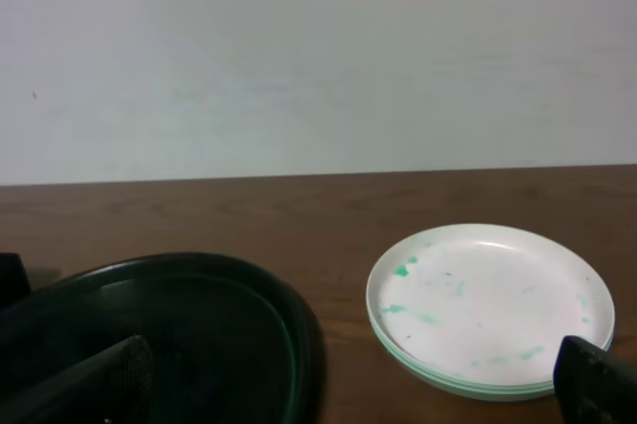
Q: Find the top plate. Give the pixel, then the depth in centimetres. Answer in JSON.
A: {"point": [489, 307], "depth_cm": 32.8}
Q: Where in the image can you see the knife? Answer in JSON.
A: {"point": null}
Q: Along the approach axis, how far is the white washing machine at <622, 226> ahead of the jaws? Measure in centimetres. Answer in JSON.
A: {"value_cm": null}
